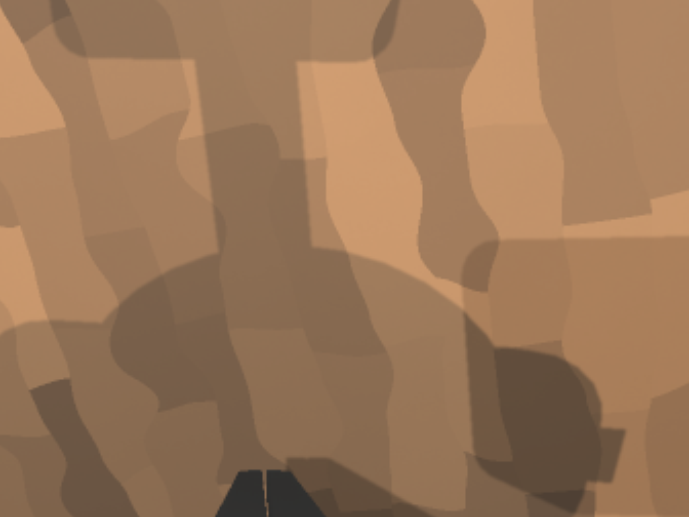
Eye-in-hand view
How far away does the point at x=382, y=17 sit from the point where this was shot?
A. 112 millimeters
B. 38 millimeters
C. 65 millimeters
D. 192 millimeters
A
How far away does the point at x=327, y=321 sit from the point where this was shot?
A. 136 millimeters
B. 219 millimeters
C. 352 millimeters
A
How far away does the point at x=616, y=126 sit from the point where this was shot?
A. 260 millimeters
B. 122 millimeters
B
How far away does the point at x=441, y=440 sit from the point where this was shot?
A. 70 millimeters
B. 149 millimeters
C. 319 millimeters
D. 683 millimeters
B
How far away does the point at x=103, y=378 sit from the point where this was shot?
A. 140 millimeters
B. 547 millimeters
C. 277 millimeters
A
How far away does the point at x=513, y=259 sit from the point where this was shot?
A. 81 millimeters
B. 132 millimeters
B
